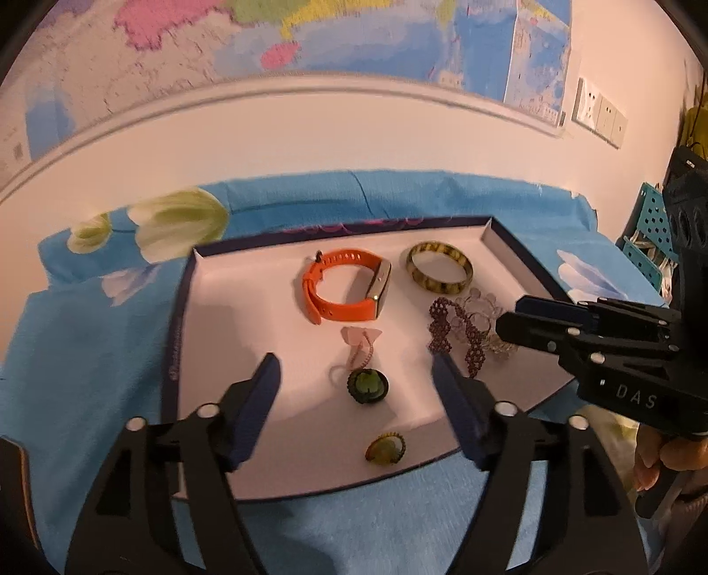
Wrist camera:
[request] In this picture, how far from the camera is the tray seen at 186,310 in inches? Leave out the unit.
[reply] 6
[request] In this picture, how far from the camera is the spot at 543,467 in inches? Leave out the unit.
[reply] 4
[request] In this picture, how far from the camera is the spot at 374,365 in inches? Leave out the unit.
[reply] 7
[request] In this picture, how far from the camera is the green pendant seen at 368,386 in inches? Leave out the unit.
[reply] 6
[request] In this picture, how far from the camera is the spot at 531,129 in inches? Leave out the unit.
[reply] 12
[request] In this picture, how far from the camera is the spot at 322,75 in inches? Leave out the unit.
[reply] 8
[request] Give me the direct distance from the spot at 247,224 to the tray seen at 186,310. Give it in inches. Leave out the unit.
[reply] 5
